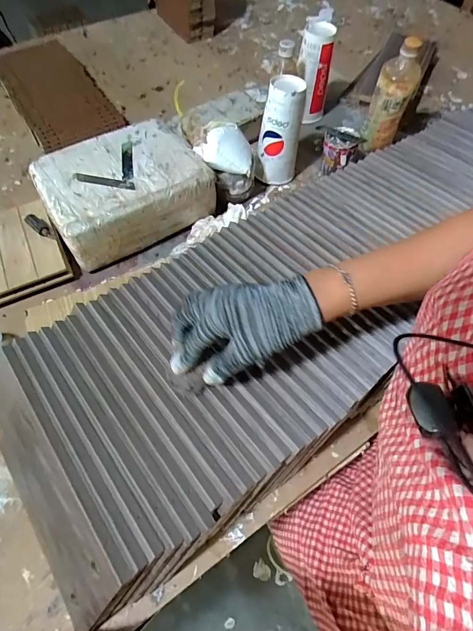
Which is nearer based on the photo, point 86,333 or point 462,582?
point 462,582

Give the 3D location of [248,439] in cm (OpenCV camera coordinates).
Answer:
(1.2, 12.4, 36.0)

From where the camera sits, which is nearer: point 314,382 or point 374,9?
point 314,382

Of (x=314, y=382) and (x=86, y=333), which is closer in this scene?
(x=314, y=382)

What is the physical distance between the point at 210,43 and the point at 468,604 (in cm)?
124.3

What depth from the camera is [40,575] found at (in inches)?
14.99

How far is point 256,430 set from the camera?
365 mm

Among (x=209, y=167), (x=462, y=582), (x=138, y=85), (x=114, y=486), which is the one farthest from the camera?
(x=138, y=85)

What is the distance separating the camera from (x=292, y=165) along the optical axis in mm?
715

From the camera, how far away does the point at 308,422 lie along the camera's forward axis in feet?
1.198

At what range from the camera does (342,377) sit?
390 millimetres

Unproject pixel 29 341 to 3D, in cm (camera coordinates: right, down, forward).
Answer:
(-25.3, 3.2, 43.9)

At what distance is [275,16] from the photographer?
109.5cm

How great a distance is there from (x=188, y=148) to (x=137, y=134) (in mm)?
99

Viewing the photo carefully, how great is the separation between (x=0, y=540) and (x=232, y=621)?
916 millimetres

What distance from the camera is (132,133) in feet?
2.136

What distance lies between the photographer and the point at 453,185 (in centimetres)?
56.9

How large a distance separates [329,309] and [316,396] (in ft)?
0.357

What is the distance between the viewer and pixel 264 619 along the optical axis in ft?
3.404

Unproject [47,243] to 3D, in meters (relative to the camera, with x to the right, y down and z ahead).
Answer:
(-0.316, -0.122, 0.603)

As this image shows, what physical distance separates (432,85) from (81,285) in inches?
38.65

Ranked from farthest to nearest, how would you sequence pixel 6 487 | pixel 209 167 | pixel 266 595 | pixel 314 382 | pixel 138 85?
pixel 266 595
pixel 138 85
pixel 209 167
pixel 6 487
pixel 314 382

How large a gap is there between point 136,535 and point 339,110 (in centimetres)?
95.9
